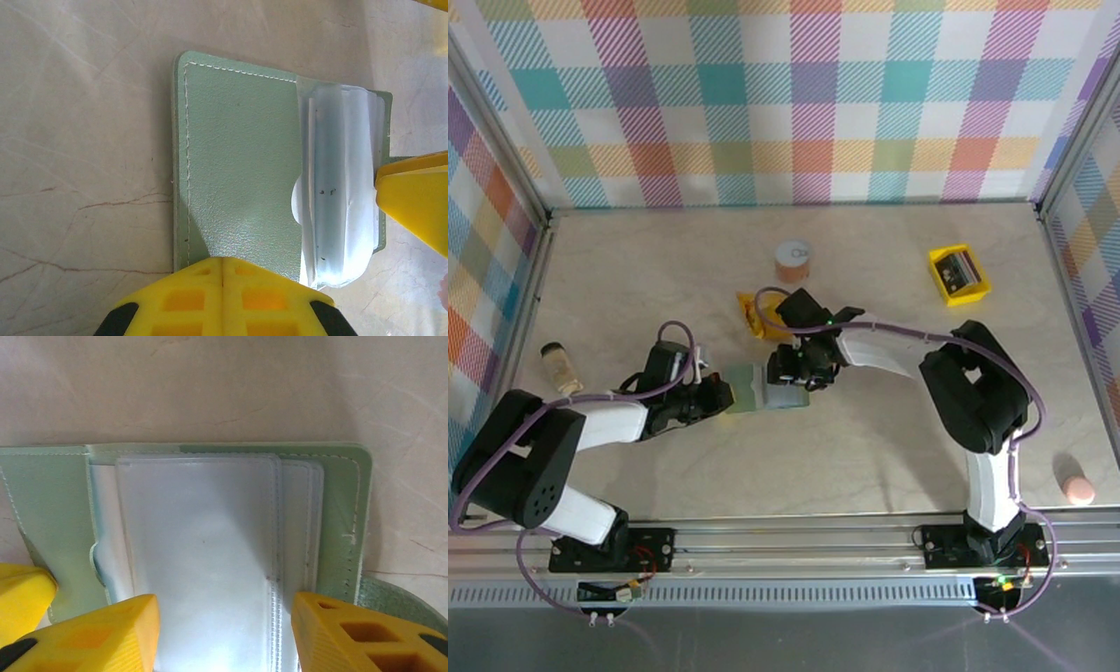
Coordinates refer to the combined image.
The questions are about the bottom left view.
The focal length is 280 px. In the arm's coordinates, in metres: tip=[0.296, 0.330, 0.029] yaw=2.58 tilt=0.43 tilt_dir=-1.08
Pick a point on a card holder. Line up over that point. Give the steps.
Card holder: pixel (52, 510)
Spot straight below the gripper: (230, 601)
Error right in the picture ≈ -0.085 m
Error up in the picture ≈ 0.024 m
Picture right, in the arm's axes = (cos(yaw), sin(yaw)) = (cos(2.58), sin(2.58)) = (-0.846, 0.533)
Picture up, in the arm's axes = (-sin(yaw), cos(yaw)) = (-0.533, -0.846)
Move = error right × picture right + error up × picture up = -0.085 × (-0.846, 0.533) + 0.024 × (-0.533, -0.846) = (0.059, -0.066) m
Goal = tip + move = (0.296, 0.330) + (0.059, -0.066) = (0.355, 0.264) m
Length of the move = √(0.059² + (-0.066)²) = 0.089 m
Lined up to begin with (within 0.02 m)? 0.089 ≥ 0.02, so no
